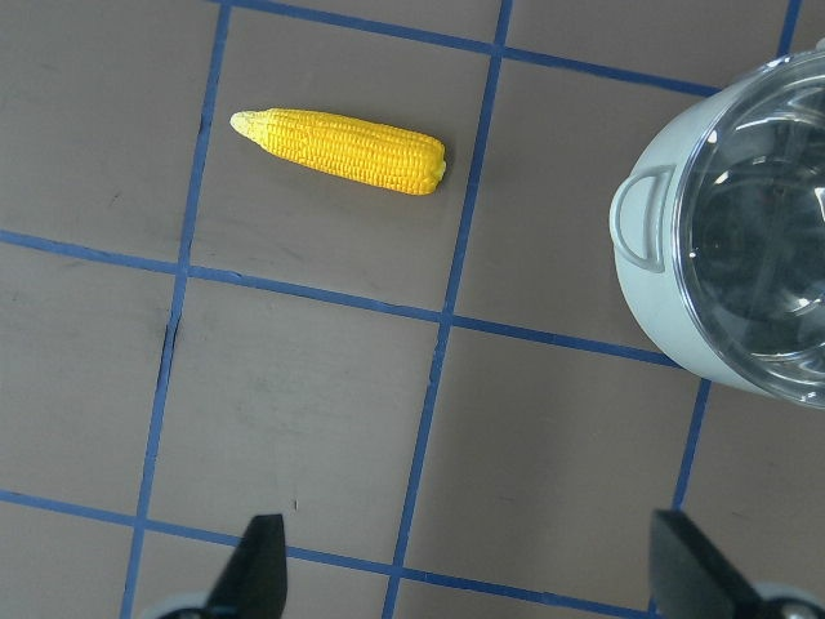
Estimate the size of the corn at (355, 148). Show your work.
Real span ≈ 18.5 cm
Opposite edges: (230, 119), (444, 170)
Apparent span = √((444 - 230)² + (170 - 119)²) = 220 px
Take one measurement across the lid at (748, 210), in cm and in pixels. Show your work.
Real span ≈ 19.3 cm
Opposite edges: (748, 87), (748, 379)
Apparent span = 379 - 87 = 292 px
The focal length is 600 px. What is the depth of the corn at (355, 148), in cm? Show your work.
Depth = focal length · real span / apparent span = 600 · 18.5 / 220 = 50.5 cm
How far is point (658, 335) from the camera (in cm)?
47.7
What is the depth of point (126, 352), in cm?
53.9
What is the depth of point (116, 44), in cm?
52.1
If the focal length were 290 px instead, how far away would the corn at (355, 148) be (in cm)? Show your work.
Depth = focal length · real span / apparent span = 290 · 18.5 / 220 = 24.4 cm
